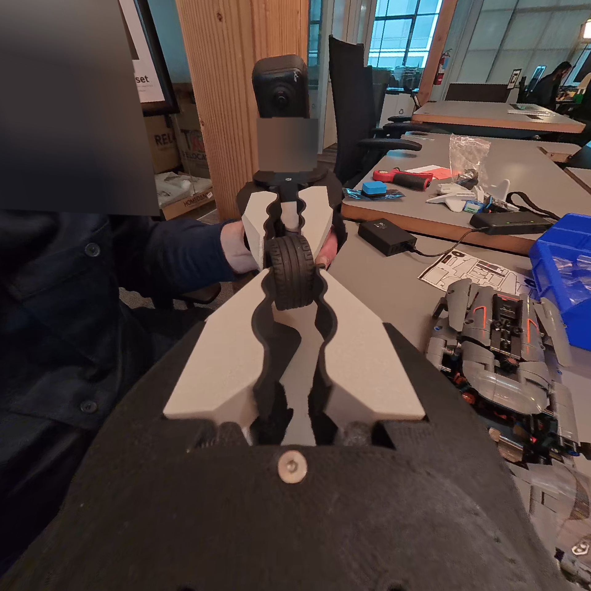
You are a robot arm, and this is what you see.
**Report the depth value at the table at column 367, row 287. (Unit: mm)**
Depth: 419 mm.

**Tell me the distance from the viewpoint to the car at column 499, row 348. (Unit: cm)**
Its depth is about 24.3 cm.

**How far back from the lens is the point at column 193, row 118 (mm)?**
Roughly 2361 mm from the viewpoint.

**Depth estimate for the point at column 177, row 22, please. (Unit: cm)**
212.2 cm or so.

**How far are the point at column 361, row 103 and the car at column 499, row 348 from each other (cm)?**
The distance is about 143.5 cm.

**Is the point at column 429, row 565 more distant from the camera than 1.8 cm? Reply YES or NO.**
YES.

